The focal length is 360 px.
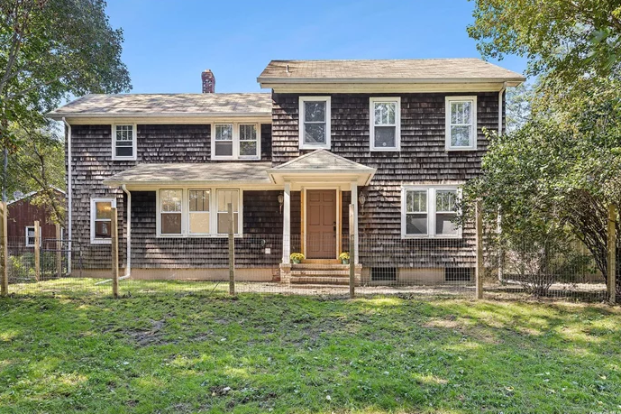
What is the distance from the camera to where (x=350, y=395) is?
12.2 feet

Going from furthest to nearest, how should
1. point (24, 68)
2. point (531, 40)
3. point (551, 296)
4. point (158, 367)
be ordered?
point (24, 68) → point (531, 40) → point (551, 296) → point (158, 367)

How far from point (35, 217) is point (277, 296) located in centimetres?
2333

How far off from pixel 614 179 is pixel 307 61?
985cm

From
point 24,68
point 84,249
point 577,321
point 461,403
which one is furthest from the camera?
point 24,68

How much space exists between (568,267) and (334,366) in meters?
6.37

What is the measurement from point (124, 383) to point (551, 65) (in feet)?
38.9

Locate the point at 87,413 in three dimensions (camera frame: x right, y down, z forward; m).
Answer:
(-2.11, 1.95, 3.41)

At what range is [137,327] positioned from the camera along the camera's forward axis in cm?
592

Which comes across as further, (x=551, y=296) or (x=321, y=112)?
(x=321, y=112)

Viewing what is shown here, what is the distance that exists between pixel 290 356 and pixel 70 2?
17.0 meters

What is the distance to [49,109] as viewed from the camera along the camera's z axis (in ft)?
60.5

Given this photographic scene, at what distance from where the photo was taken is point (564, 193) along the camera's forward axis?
22.7 feet

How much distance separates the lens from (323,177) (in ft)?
32.5

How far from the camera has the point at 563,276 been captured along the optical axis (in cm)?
788

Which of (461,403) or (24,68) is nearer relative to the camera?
(461,403)

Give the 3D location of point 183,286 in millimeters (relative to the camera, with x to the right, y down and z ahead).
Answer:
(-3356, 2092, 9510)

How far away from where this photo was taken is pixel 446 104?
35.8ft

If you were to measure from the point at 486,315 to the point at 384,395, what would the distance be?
4.00 m

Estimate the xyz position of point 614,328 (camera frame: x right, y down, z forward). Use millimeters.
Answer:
(5101, 2042, 6071)

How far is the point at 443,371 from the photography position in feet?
14.2

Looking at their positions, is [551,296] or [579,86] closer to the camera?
[551,296]

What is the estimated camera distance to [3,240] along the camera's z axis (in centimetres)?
740
